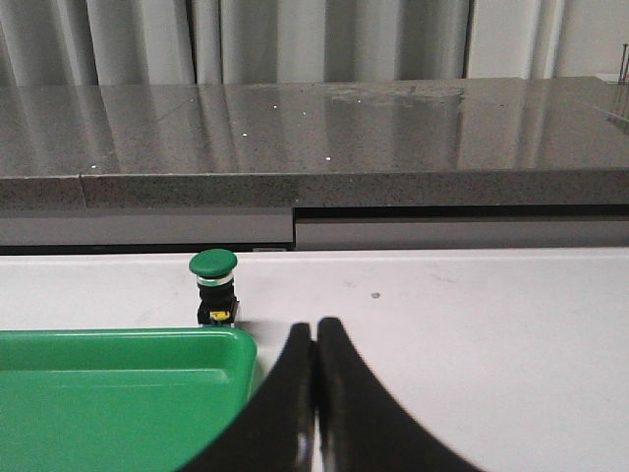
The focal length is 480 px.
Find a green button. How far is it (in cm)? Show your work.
Pixel: (212, 263)
Edge pixels: (189, 263), (236, 263)
Span in pixels = 236 − 189 = 47 px
Real span ≈ 3.8 cm
Distance = focal length × real span / span in pixels = 480 × 3.8 / 47 = 38.8 cm
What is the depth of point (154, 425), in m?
0.338
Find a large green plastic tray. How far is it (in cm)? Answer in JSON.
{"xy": [108, 398], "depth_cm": 36.2}
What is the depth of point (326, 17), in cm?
106.0
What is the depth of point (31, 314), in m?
0.465
